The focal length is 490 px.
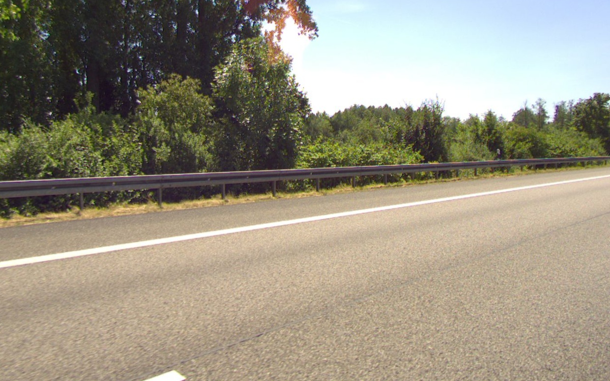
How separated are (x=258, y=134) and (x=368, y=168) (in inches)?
159

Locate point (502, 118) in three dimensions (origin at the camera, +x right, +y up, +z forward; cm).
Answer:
(1248, 453, 3285)

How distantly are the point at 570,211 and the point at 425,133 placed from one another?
14.8 meters

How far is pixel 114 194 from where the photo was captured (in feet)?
41.4

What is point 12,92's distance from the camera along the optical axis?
81.1 ft

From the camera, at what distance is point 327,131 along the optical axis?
75.4 feet

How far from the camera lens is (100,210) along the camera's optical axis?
1028 cm

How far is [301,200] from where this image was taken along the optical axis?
1290cm

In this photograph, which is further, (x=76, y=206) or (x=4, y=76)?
(x=4, y=76)

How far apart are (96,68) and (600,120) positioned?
49.9 meters

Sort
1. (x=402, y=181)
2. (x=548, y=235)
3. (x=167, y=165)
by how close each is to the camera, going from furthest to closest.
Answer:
1. (x=402, y=181)
2. (x=167, y=165)
3. (x=548, y=235)

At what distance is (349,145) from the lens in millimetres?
20704

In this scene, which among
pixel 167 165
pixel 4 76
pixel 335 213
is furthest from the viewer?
pixel 4 76

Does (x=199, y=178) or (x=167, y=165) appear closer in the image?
(x=199, y=178)

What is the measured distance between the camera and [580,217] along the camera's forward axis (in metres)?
10.8

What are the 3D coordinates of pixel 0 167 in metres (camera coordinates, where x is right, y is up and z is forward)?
(-7.29, 0.49, 10.88)

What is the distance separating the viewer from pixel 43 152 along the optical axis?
11651 mm

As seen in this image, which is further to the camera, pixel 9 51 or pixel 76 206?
pixel 9 51

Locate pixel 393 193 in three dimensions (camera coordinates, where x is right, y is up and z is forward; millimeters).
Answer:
(2563, -53, 14932)

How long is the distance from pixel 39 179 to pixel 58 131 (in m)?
1.52

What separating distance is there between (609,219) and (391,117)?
15011mm

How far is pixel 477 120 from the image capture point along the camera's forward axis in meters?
32.9

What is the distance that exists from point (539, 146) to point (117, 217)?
33.2 m
